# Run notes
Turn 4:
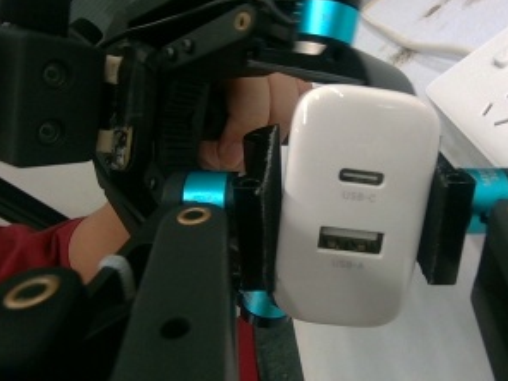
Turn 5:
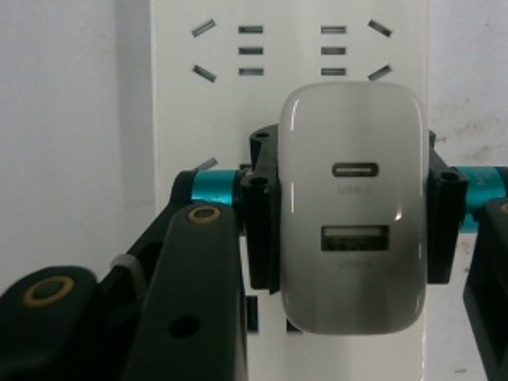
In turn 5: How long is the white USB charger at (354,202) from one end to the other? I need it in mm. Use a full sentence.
In the real world, the longest dimension of the white USB charger at (354,202) is about 43 mm.

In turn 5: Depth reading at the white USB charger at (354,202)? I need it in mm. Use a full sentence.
From the lens, the white USB charger at (354,202) is about 62 mm away.

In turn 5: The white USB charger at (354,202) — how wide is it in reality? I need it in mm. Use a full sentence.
The width across the white USB charger at (354,202) works out to 24 mm.

